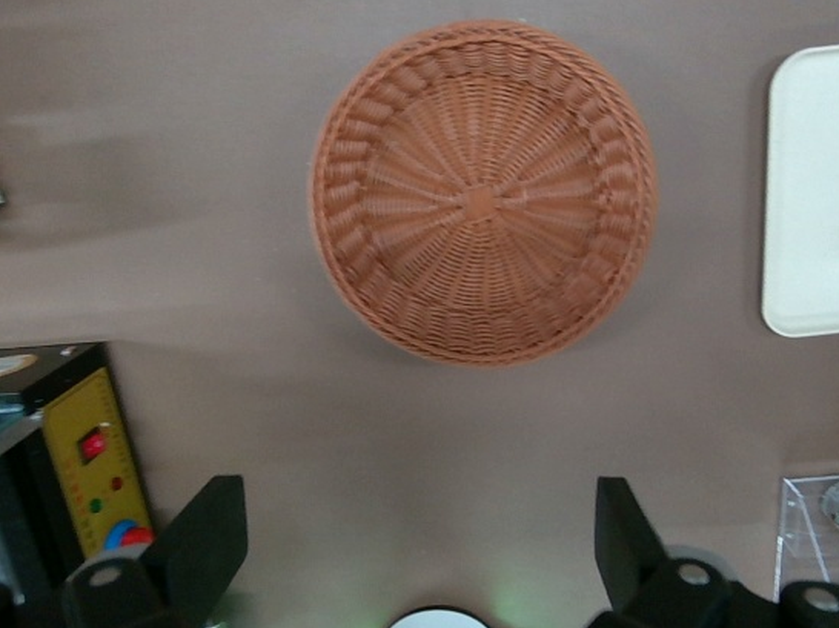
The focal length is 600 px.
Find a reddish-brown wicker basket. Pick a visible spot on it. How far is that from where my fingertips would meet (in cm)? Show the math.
Where the fingertips would meet: pixel (425, 486), depth ≈ 16.3 cm
Reddish-brown wicker basket: pixel (484, 178), depth ≈ 53.5 cm
Ahead = object depth - fingertip depth = 53.5 - 16.3 = 37.2 cm
Right of the fingertips ≈ 2.6 cm
Down from the fingertips ≈ -15.7 cm
Distance = sqrt(ahead^2 + right^2 + down^2) = sqrt(37.2^2 + 2.6^2 + (-15.7)^2) = 40.5 cm
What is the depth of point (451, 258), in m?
0.558
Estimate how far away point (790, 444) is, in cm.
62.8
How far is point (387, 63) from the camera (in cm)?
46.6
